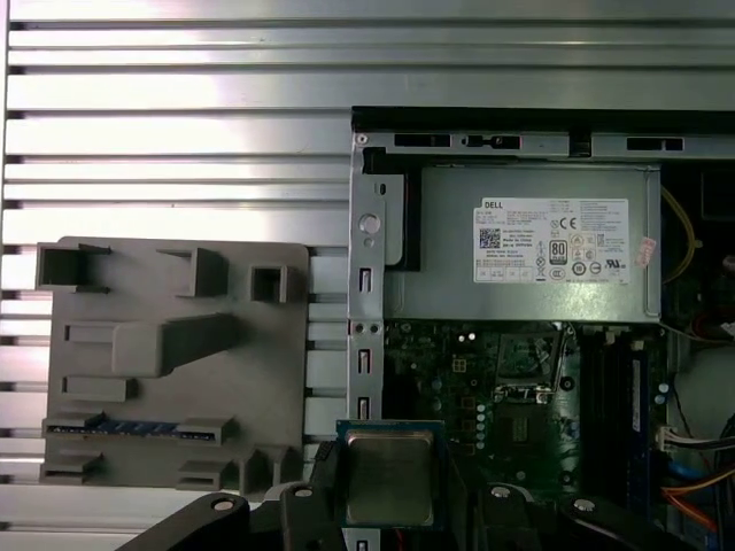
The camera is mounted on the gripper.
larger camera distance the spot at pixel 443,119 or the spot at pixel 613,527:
The spot at pixel 443,119.
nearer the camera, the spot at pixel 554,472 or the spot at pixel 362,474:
The spot at pixel 362,474.
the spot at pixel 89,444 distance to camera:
38 cm.
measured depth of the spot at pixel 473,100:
39 cm.
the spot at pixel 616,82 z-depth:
39 cm.
